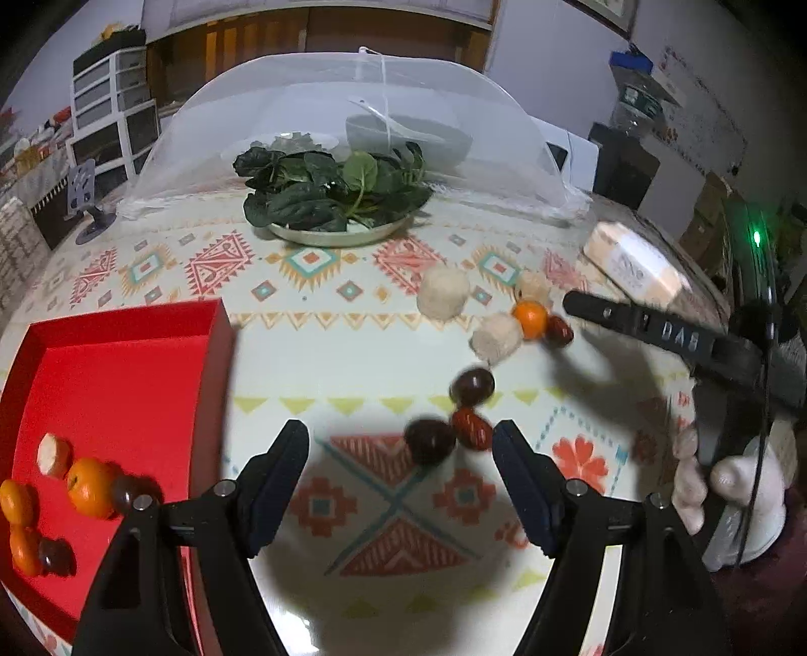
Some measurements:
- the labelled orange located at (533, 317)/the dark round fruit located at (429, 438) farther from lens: the labelled orange
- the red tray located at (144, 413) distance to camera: 14.7 centimeters
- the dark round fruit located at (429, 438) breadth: 2.6 centimeters
